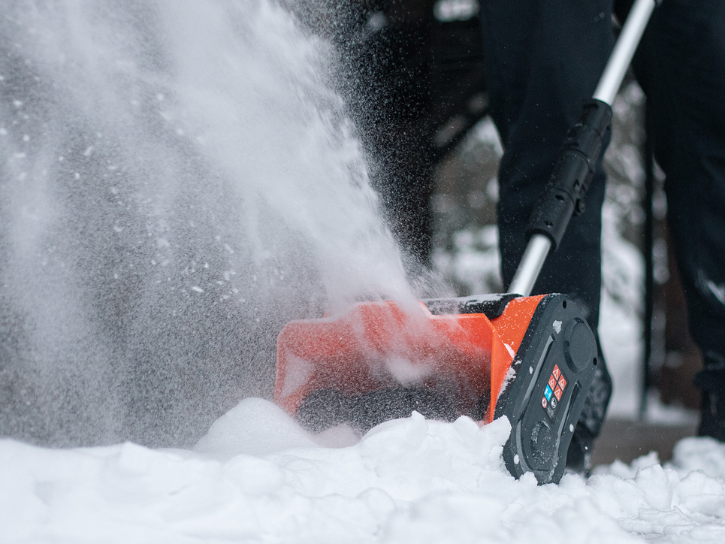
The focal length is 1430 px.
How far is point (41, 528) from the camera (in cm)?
146.8
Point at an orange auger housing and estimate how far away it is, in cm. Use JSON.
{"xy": [451, 364], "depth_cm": 189.7}
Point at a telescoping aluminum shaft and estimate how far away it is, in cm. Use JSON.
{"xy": [605, 92], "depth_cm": 219.8}
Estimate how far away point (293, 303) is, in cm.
227.6
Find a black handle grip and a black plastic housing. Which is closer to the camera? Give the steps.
Black handle grip: pixel (572, 173), depth ≈ 208.6 cm
Black plastic housing: pixel (544, 382), depth ≈ 183.2 cm
Compare the depths: 183.2 < 208.6
Closer to the camera: black plastic housing
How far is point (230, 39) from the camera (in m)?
2.204
